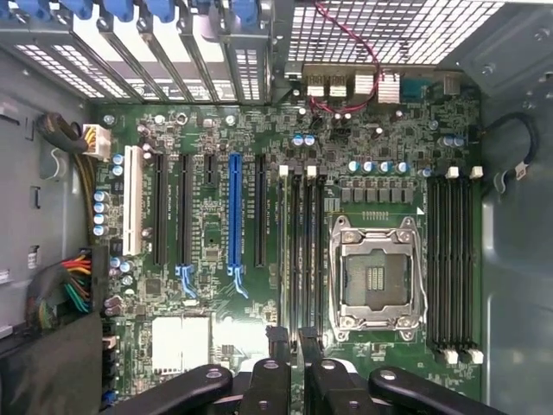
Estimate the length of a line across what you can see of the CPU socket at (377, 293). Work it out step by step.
Actual size ≈ 8.2 cm
Edge pixels: (377, 229), (378, 330)
Size in pixels = √((378 - 377)² + (330 - 229)²) = 101 px
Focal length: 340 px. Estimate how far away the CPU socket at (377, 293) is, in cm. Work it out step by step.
Depth = focal length · actual size / size in pixels = 340 · 8.2 / 101 = 27.6 cm
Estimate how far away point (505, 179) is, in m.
0.26
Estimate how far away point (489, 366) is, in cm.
27.6
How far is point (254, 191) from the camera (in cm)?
28.1
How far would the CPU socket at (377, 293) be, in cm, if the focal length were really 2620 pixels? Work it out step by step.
Depth = focal length · actual size / size in pixels = 2620 · 8.2 / 101 = 212.7 cm
